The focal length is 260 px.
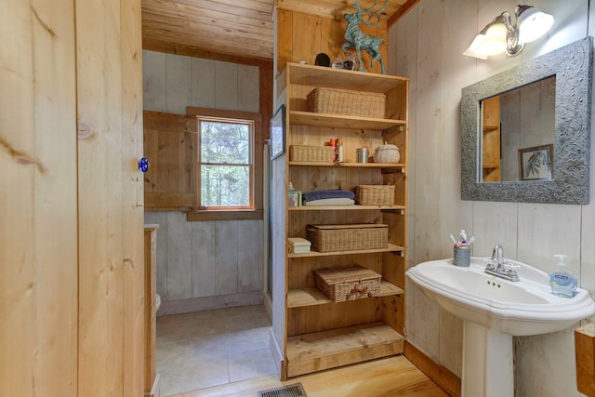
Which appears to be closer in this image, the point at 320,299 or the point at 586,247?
the point at 586,247

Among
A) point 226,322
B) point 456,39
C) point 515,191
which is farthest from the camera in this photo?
point 226,322

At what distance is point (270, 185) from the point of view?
293 cm

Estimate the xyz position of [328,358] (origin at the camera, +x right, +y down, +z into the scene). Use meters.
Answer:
(0.22, 1.14, 1.86)

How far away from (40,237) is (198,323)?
2.47 metres

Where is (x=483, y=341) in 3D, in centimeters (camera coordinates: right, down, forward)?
(82, 63, 115)

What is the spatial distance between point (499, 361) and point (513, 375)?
28 centimetres

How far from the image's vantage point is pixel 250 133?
3012mm

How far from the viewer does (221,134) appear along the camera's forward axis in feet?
9.64

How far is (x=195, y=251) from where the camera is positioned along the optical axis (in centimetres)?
280

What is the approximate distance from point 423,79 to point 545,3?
740 millimetres

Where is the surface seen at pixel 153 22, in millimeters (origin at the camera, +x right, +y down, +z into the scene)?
(-1287, -1575, 2348)

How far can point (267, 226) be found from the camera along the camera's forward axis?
2.89m

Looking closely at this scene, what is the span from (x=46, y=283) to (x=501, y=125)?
6.20ft

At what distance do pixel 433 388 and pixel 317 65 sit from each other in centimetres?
234

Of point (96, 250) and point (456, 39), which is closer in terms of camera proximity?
point (96, 250)

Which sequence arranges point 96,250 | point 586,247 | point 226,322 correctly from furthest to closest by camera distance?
1. point 226,322
2. point 586,247
3. point 96,250

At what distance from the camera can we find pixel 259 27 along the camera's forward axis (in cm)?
242

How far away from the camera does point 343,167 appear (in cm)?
217

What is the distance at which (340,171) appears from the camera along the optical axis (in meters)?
2.17

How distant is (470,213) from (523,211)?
0.29 metres

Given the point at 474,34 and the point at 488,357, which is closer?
the point at 488,357

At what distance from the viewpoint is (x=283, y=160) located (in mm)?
1858
